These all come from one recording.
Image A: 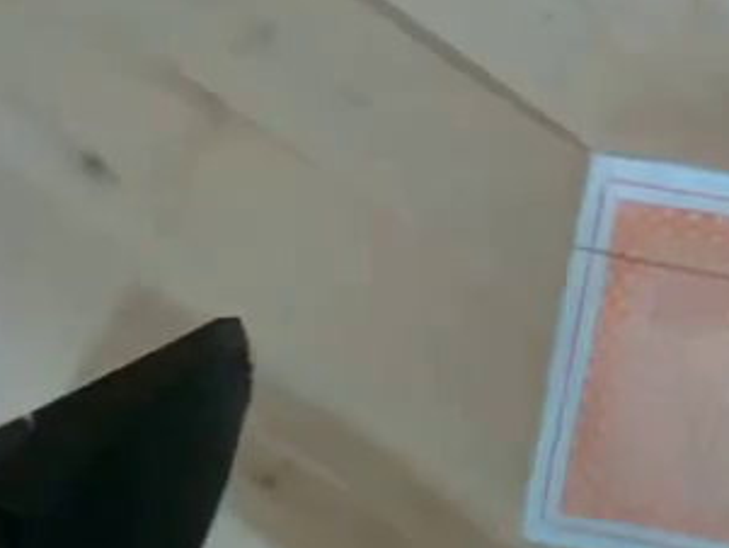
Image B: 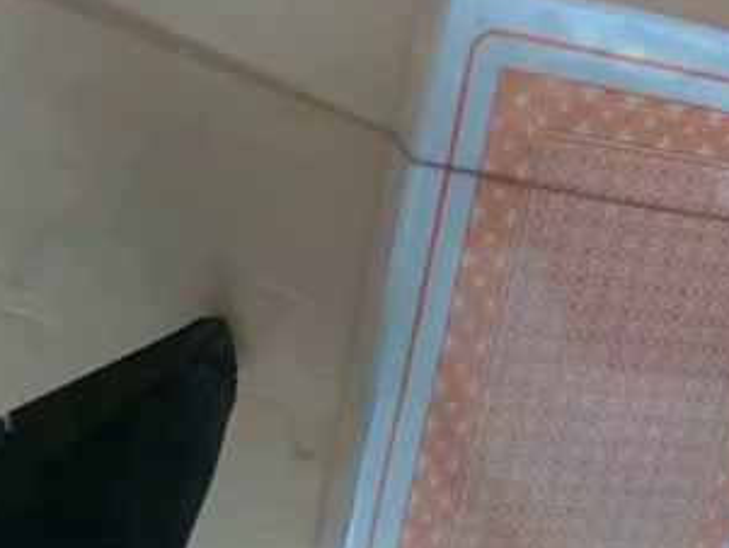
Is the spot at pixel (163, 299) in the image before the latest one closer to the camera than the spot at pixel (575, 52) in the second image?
no
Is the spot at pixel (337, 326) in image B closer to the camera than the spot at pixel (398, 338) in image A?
yes
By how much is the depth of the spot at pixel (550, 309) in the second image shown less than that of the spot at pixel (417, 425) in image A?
4.1 in
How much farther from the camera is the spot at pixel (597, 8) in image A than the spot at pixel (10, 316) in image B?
2.6 in
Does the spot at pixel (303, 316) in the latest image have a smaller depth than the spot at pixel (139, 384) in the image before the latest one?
no
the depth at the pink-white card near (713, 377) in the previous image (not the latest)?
around 7.3 in
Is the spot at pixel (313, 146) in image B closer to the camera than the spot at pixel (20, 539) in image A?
no
